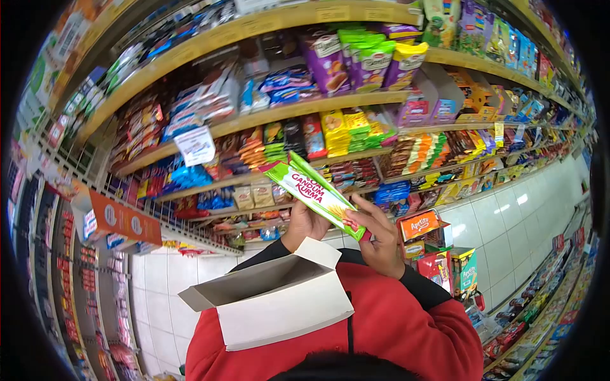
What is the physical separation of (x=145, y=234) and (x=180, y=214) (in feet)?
1.06

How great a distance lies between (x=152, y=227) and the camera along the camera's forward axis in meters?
0.51

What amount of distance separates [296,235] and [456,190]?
128.5 cm

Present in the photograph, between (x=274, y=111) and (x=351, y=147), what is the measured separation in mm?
239

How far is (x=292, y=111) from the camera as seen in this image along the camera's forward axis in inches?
15.51

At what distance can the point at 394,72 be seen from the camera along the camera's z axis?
1.007ft

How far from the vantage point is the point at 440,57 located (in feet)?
0.89

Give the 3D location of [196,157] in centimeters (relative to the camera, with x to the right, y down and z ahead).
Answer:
(-26.7, -7.1, 41.3)

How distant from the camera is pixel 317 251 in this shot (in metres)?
0.21

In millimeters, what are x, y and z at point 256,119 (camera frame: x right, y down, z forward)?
(-113, -149, 400)

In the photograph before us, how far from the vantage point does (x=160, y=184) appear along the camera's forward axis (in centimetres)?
58.6

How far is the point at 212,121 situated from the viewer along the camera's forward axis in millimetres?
376

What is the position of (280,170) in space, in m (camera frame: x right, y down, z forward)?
(-0.045, -0.029, 0.324)

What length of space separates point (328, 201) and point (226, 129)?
28.7 centimetres

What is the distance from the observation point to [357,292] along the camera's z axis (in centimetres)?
24.1

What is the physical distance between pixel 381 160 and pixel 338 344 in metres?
0.65

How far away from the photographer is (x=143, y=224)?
1.540 ft
